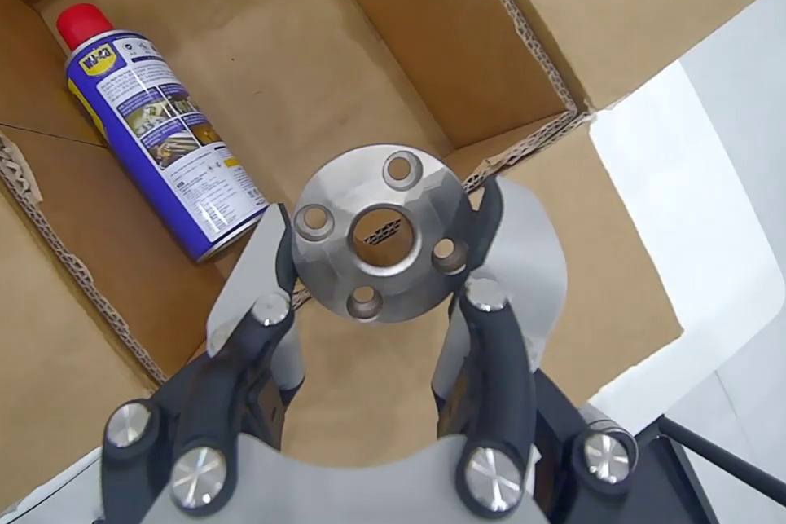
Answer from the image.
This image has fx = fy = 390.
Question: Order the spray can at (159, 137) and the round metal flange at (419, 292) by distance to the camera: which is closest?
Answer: The round metal flange

